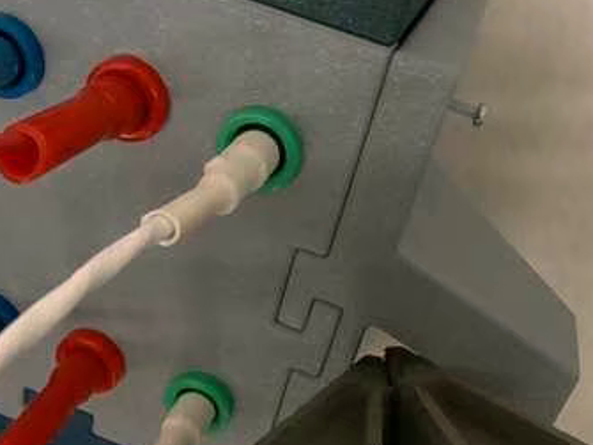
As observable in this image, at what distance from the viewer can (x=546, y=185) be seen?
0.200 m

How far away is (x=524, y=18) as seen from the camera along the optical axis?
0.606 ft

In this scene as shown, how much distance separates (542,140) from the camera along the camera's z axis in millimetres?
196

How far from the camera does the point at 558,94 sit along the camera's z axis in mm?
190

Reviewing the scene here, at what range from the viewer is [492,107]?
0.196 m

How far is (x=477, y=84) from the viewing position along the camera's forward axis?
0.195m
